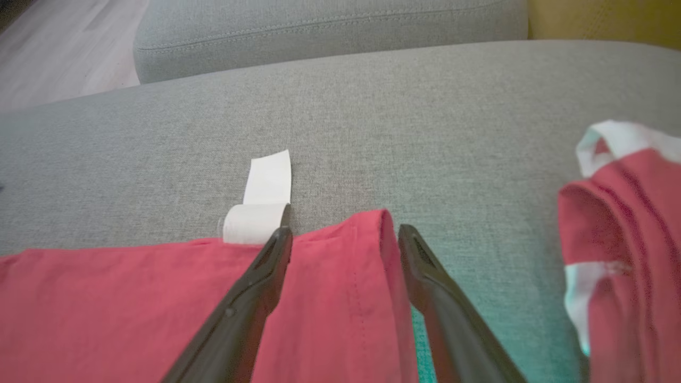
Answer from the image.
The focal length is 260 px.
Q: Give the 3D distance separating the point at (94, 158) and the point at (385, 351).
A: 0.221 m.
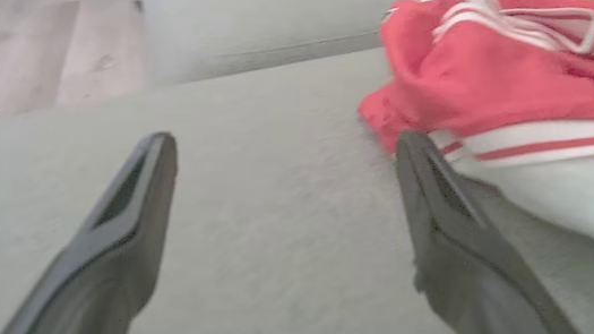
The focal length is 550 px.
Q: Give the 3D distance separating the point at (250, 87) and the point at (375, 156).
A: 0.143 m.
